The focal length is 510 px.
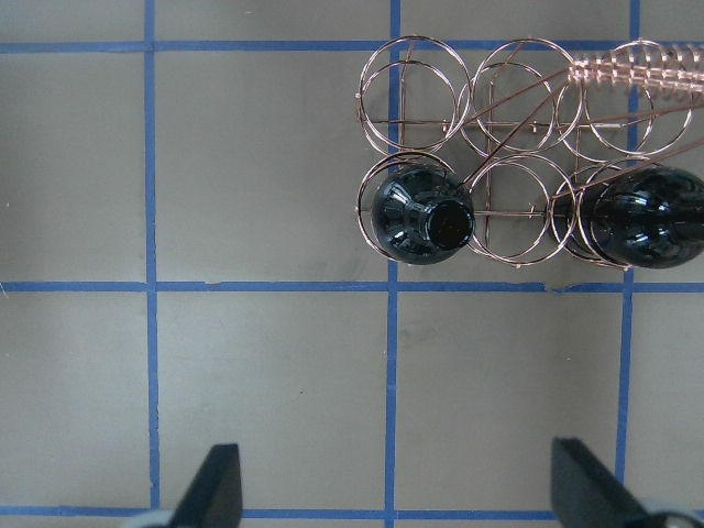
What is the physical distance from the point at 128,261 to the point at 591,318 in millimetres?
471

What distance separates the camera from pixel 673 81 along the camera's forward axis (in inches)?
7.40

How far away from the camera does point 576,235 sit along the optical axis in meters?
0.43

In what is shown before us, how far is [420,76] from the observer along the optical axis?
50.3cm

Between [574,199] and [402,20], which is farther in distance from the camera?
[402,20]

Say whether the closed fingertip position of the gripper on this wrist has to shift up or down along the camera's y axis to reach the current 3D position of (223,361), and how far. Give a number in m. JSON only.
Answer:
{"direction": "down", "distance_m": 0.042}

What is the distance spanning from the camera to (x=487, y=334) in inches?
20.42

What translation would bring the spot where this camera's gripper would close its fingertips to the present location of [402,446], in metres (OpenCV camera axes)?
(0.037, 0.130, 0.367)

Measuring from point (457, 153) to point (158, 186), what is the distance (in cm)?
29.9

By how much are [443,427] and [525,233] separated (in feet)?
0.70

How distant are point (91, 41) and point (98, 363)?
0.32 meters

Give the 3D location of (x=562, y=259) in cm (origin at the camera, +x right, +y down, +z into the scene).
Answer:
(20.9, -0.5, 51.3)

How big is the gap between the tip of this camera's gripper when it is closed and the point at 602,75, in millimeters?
157

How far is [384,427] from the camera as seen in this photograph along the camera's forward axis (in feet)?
1.72

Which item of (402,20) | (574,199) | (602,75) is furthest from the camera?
(402,20)

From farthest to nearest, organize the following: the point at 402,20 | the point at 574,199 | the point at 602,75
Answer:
the point at 402,20 → the point at 574,199 → the point at 602,75

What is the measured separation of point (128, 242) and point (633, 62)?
1.537 ft

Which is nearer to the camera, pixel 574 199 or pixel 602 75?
pixel 602 75

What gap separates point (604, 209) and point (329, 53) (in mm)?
294

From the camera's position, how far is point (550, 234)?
0.51 m

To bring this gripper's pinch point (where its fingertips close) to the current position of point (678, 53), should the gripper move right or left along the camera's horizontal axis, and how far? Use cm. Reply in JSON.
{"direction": "right", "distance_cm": 10.5}

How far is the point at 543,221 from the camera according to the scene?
0.51m

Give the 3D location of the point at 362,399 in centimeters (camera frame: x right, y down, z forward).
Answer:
(0.8, 13.9, 52.4)

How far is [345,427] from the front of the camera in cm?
52.6

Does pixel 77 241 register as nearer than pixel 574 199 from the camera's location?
No

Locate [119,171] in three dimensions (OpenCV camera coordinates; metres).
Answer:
(-0.235, -0.093, 0.511)

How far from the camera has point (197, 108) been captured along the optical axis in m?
0.51
